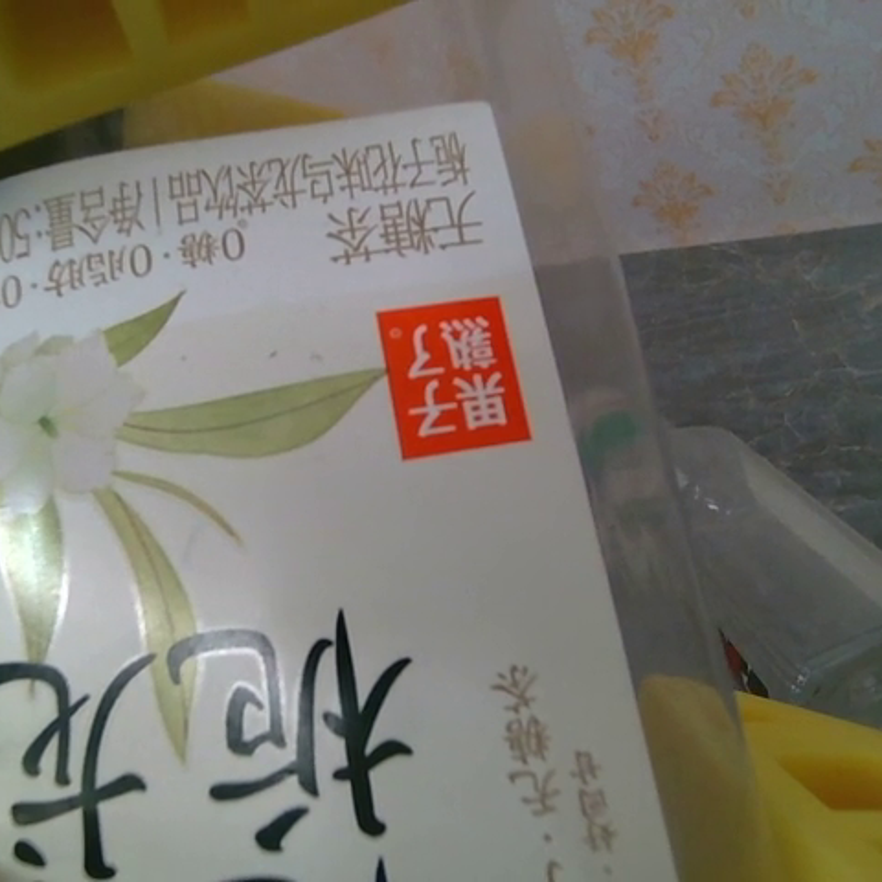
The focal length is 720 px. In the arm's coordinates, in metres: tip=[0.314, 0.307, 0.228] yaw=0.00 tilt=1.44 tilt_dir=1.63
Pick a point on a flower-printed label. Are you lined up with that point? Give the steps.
Flower-printed label: at (263, 552)
Spot straight below the gripper: (383, 705)
Error right in the image ~ 0.011 m (as if seen from straight overhead; perspective puts the point's pixel left of the landing spot)
Error up in the image ~ -0.016 m (as if seen from straight overhead; perspective puts the point's pixel above the landing spot)
Image right, in the arm's axes = (cos(yaw), sin(yaw)) = (cos(0.00), sin(0.00)) = (1.000, 0.000)
Image up, in the arm's axes = (-sin(yaw), cos(yaw)) = (0.000, 1.000)
Move = error right * image right + error up * image up = 0.011 * (1.000, 0.000) + (-0.016) * (0.000, 1.000) = (0.011, -0.016) m
Goal = tip + move = (0.314, 0.307) + (0.011, -0.016) = (0.325, 0.291) m
Distance to move = sqrt(0.011**2 + (-0.016)**2) = 0.019 m
Lined up (within 0.02 m)? 0.019 < 0.02, so yes
